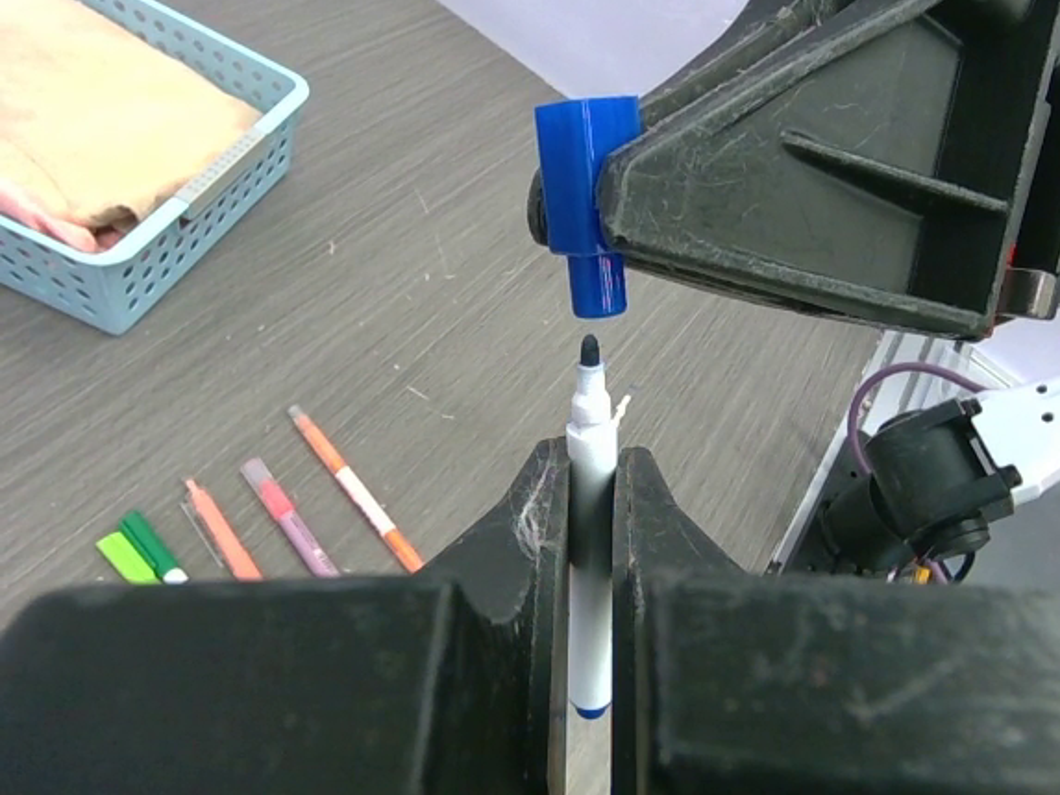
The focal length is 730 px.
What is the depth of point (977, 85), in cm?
13.7
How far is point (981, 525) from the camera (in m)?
0.43
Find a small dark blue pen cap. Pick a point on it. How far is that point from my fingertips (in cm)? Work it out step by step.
Where the fingertips would meet: pixel (581, 455), depth ≈ 14.9 cm
Small dark blue pen cap: pixel (581, 130), depth ≈ 10.6 cm
Ahead = object depth - fingertip depth = 10.6 - 14.9 = -4.3 cm
Right of the fingertips ≈ 0.1 cm
Down from the fingertips ≈ -5.2 cm
Distance = √(ahead² + right² + down²) = √((-4.3)² + 0.1² + (-5.2)²) = 6.7 cm
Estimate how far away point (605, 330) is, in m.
0.59
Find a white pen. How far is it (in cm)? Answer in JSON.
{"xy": [594, 426], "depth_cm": 12.5}
